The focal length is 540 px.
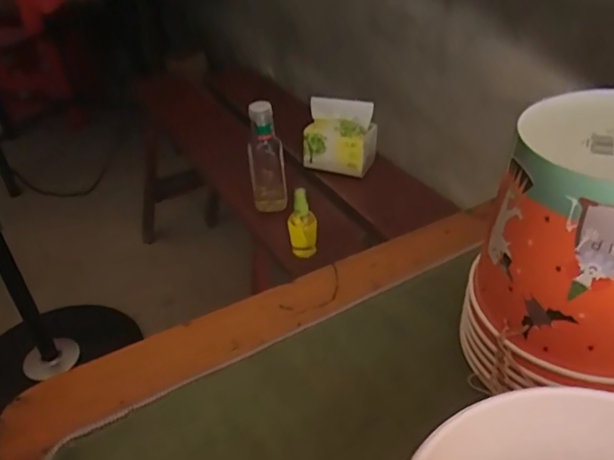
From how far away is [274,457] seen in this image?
1.250 feet

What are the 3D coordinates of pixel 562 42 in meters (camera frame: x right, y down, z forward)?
(0.427, -0.314, 0.901)

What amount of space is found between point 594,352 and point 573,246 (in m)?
0.074

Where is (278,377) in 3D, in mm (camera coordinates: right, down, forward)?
(-23, 116, 425)

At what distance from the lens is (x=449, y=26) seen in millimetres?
1139

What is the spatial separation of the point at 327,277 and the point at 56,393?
25.8cm

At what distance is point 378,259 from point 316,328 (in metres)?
0.123

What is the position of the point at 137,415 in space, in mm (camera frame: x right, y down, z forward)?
(-129, 141, 408)

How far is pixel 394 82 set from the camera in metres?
1.393

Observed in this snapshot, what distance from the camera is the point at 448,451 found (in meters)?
0.237

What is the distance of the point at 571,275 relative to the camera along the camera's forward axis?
320 mm

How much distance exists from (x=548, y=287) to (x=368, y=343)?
0.169 m

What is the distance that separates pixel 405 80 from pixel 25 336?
1.128 meters

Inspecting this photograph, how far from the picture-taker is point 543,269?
332 millimetres

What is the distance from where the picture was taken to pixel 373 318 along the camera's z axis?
47.8 cm

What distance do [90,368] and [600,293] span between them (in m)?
0.389

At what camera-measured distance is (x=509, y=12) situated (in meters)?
0.928

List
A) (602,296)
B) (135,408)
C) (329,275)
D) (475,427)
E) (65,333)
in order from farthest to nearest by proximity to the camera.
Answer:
(65,333) → (329,275) → (135,408) → (602,296) → (475,427)

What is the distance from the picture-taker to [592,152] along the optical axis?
33.5 centimetres

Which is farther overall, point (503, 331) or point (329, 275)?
point (329, 275)

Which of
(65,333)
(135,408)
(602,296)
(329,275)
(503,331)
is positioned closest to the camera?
(602,296)

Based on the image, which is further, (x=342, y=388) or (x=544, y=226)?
(x=342, y=388)
